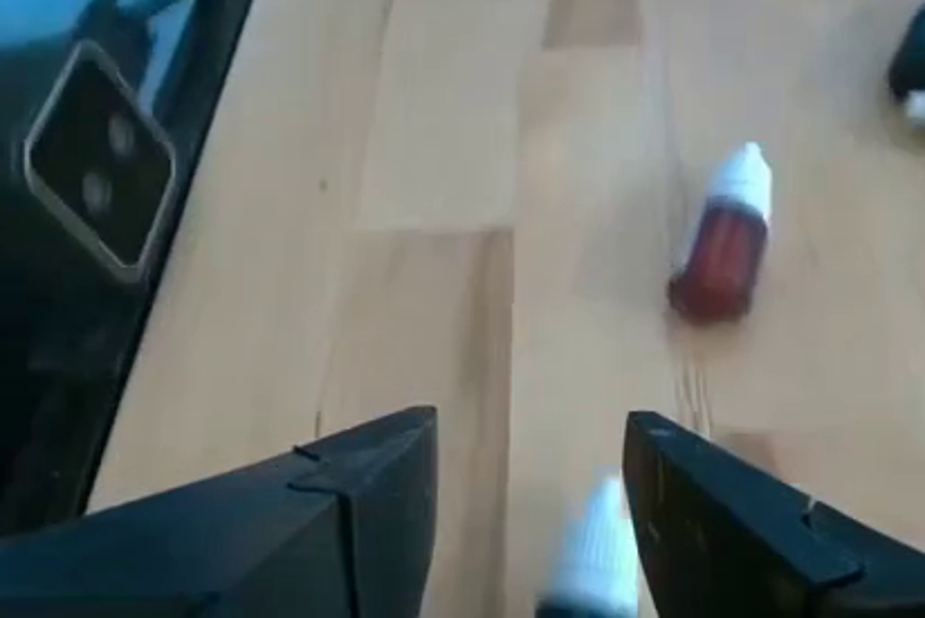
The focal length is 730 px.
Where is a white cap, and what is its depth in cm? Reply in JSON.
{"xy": [596, 574], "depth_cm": 13.7}
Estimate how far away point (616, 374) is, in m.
0.16
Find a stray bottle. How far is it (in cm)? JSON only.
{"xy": [715, 282], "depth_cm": 16.0}
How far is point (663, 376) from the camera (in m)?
0.16
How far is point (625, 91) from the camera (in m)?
0.21
